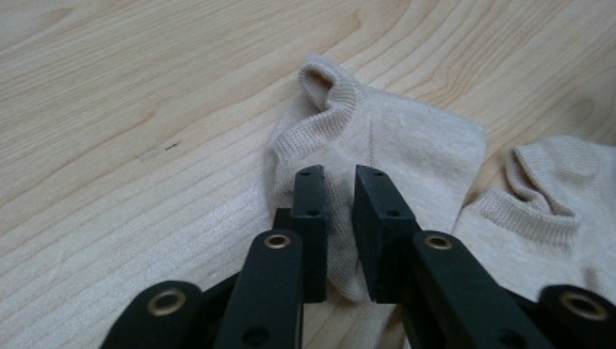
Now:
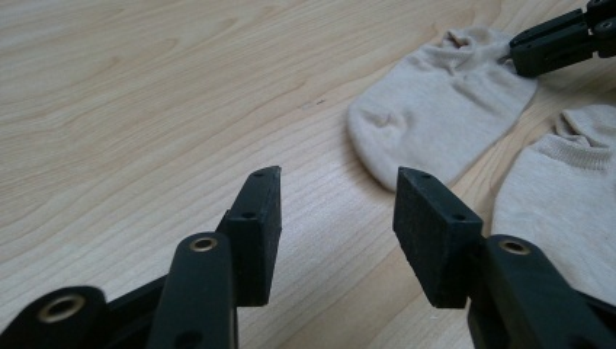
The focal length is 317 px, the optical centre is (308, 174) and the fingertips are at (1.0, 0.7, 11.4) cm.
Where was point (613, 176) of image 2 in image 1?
[579, 255]
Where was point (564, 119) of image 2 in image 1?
[517, 161]
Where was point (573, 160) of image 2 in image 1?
[526, 231]
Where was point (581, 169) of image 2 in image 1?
[537, 243]
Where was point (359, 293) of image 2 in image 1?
out of view
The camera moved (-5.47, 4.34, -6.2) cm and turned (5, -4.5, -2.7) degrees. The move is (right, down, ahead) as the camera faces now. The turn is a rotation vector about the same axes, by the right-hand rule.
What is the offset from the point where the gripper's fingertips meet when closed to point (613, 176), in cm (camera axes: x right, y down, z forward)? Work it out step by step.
In image 1: (579, 255)
Lens distortion: small
Without the rotation = (579, 255) rotated by (-5, 4.5, 2.7) degrees = (629, 308)
Shift in y = 308 - 176 = 132 px
Pixels from centre = 308 - 174 = 134 px
Depth = (focal length × move down - pixels from centre × move ahead) / shift = (317 × 4.34 - 134 × (-6.2)) / 132 = (1375.78 - (-830.8)) / 132 = 2206.58 / 132 = 16.7 cm
Right of the camera ≈ 16.3 cm
Down from the camera ≈ 0.1 cm
Offset = (right, down, depth) - fingertips = (16.3, 0.1, 16.7) - (1.0, 0.7, 11.4) = (15.3, -0.6, 5.3) cm
Is that point where the fingertips would close? no
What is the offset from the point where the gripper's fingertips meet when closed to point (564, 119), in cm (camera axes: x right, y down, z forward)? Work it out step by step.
In image 1: (517, 161)
Lens distortion: small
Without the rotation = (517, 161) rotated by (-5, 4.5, 2.7) degrees = (555, 200)
Shift in y = 200 - 119 = 81 px
Pixels from centre = 200 - 174 = 26 px
Depth = (focal length × move down - pixels from centre × move ahead) / shift = (317 × 4.34 - 26 × (-6.2)) / 81 = (1375.78 - (-161.2)) / 81 = 1536.98 / 81 = 19.0 cm
Right of the camera ≈ 15.6 cm
Down from the camera ≈ -3.3 cm
Offset = (right, down, depth) - fingertips = (15.6, -3.3, 19.0) - (1.0, 0.7, 11.4) = (14.6, -4.0, 7.6) cm
Is that point where the fingertips would close? no
